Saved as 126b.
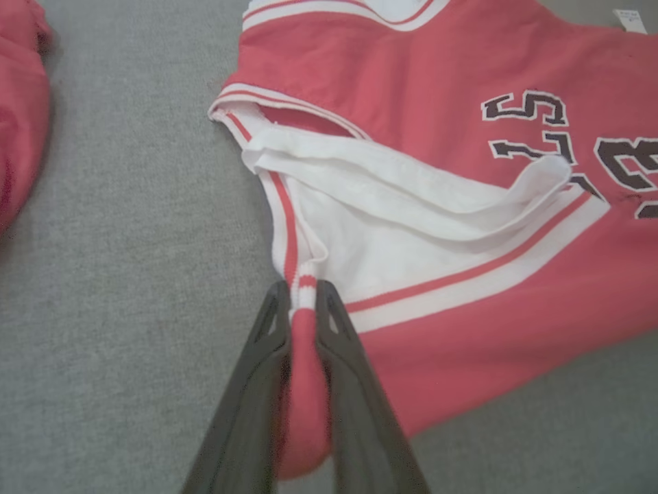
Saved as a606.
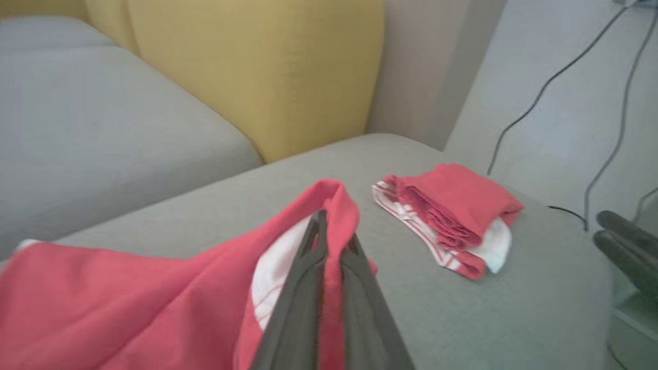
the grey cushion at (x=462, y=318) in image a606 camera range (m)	0.25
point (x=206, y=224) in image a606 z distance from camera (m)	0.30
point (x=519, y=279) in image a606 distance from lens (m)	0.31
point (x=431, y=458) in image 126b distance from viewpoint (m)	0.13
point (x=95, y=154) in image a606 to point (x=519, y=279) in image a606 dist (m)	0.67
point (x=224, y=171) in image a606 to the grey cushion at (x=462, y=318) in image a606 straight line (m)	0.48
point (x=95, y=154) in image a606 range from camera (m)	0.42
